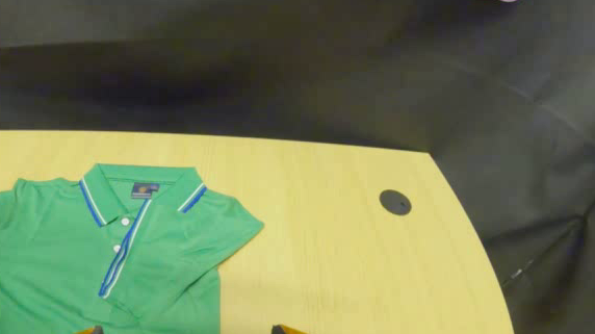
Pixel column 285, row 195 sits 46.7 centimeters from the camera.
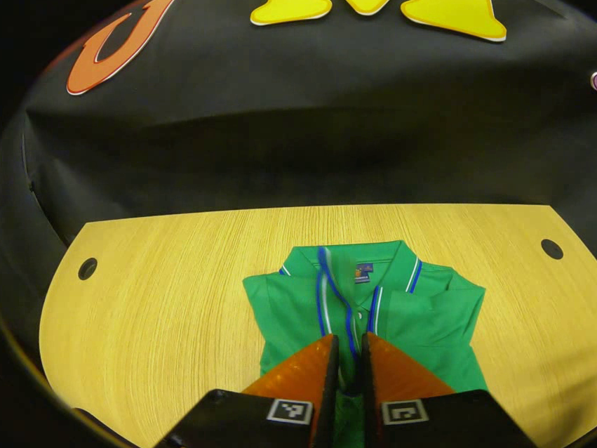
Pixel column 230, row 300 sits 21.2 centimeters from the camera.
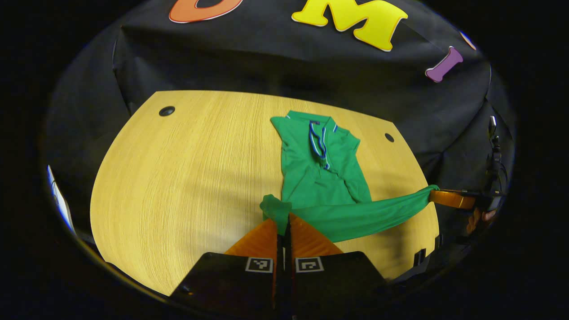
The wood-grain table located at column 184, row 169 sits 25.0 centimeters from the camera.
